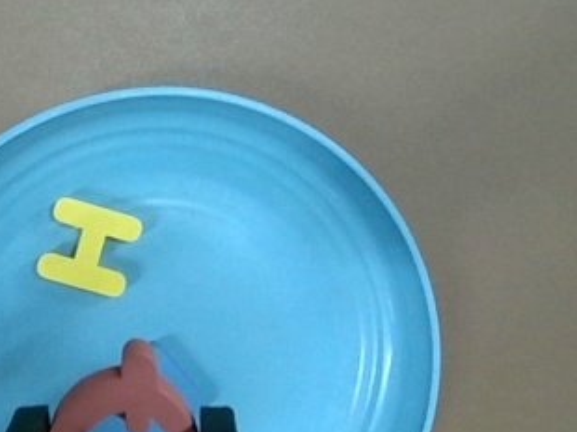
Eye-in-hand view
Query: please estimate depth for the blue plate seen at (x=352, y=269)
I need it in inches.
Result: roughly 10.8 inches
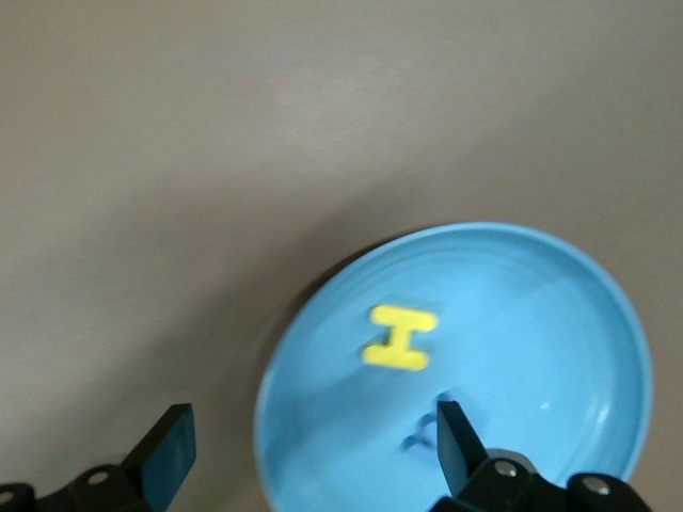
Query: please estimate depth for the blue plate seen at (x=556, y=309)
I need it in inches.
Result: roughly 8.4 inches
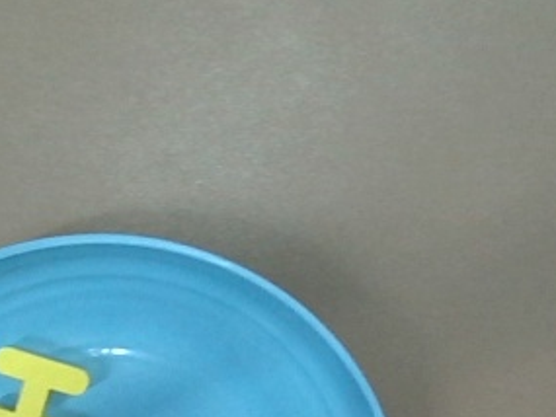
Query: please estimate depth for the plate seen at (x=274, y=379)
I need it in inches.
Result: roughly 10.0 inches
